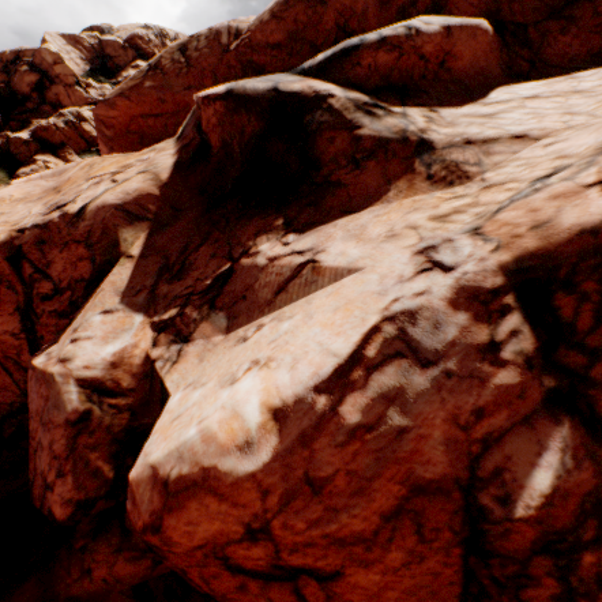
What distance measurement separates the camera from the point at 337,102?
13.1m

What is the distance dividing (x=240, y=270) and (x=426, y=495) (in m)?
7.26

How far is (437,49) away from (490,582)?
15.1 m

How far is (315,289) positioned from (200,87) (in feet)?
51.8

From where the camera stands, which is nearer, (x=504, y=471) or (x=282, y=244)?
(x=504, y=471)

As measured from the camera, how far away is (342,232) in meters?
10.6

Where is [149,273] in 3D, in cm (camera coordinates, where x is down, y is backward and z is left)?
(-85, -1279, 441)

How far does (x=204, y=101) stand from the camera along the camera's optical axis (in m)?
14.3

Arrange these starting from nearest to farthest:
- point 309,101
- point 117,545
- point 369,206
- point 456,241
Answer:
point 456,241 < point 117,545 < point 369,206 < point 309,101

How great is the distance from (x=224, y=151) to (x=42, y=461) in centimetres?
1059

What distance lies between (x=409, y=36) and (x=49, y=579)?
18.0 meters

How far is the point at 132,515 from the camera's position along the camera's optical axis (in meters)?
7.21

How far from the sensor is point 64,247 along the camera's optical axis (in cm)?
1443

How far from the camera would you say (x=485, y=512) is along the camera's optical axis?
18.7 ft

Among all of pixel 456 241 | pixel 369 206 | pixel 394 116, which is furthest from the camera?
pixel 394 116

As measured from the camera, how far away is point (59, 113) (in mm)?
58643

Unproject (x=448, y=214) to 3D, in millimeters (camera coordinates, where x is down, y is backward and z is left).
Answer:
(-1887, -9216, -3197)

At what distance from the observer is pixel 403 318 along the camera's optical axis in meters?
6.91

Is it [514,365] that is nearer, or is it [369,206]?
[514,365]

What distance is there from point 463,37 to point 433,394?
45.5 feet

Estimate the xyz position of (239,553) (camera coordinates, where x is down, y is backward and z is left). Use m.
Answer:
(3.63, -6.64, 0.89)

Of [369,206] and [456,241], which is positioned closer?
[456,241]

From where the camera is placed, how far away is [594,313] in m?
6.06
